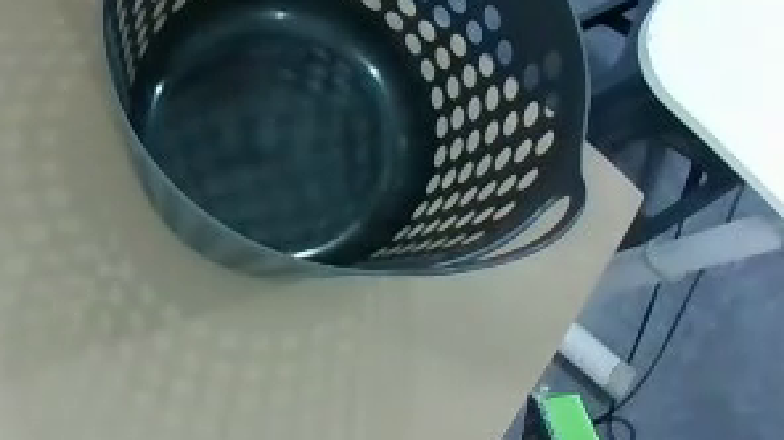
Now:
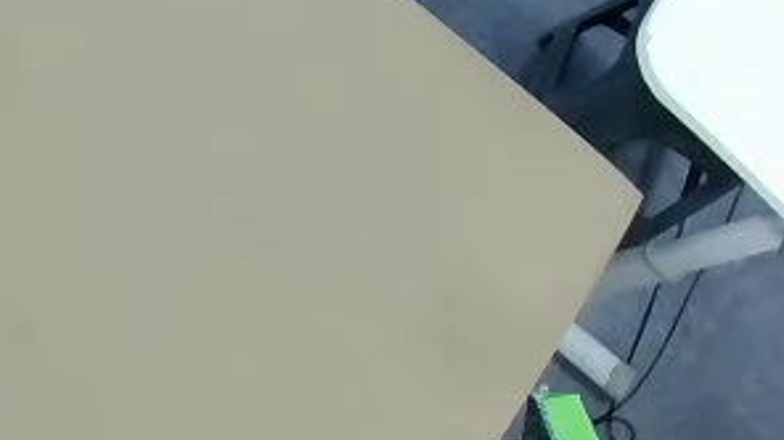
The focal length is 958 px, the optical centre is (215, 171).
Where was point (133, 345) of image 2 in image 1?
[132, 346]
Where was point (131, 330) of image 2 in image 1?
[129, 330]
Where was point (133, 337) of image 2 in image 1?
[132, 338]
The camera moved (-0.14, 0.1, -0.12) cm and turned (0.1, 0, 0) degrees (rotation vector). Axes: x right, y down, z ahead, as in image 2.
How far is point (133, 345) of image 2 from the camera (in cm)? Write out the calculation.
Same point in image 1: (132, 346)
Lens distortion: small
With the camera's turn undone = (132, 346) rotated by (-0.1, 0, 0) degrees = (132, 348)
Disparity in y = 348 - 345 = 3 px, too small to triangulate
Depth ≈ 59.6 cm
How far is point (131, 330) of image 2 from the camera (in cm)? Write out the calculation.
Same point in image 1: (129, 330)
Lens distortion: small
With the camera's turn undone = (129, 330) rotated by (-0.1, 0, 0) degrees = (129, 332)
Disparity in x = 129 - 131 = -2 px, too small to triangulate
Depth ≈ 59.8 cm
